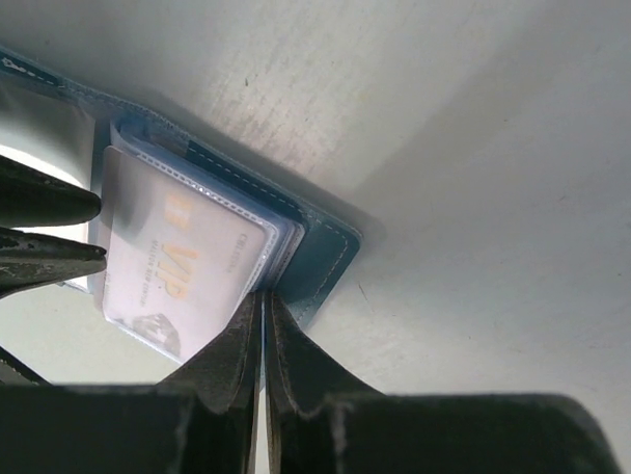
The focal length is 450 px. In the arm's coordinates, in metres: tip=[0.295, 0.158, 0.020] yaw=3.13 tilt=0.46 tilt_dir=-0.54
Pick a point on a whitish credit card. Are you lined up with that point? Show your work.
Whitish credit card: at (184, 252)
Going straight down, the gripper lands at: (273, 281)
Error right in the image ≈ -0.025 m
Error up in the image ≈ 0.017 m
Image right, in the arm's axes = (cos(yaw), sin(yaw)) = (cos(3.13), sin(3.13)) = (-1.000, 0.012)
Image up, in the arm's axes = (-sin(yaw), cos(yaw)) = (-0.012, -1.000)
Move = error right * image right + error up * image up = -0.025 * (-1.000, 0.012) + 0.017 * (-0.012, -1.000) = (0.025, -0.017) m
New position = tip + move = (0.295, 0.158) + (0.025, -0.017) = (0.320, 0.141) m
Length of the move = sqrt(0.025^2 + (-0.017)^2) = 0.030 m
Lined up (within 0.02 m)? 0.030 >= 0.02, so no
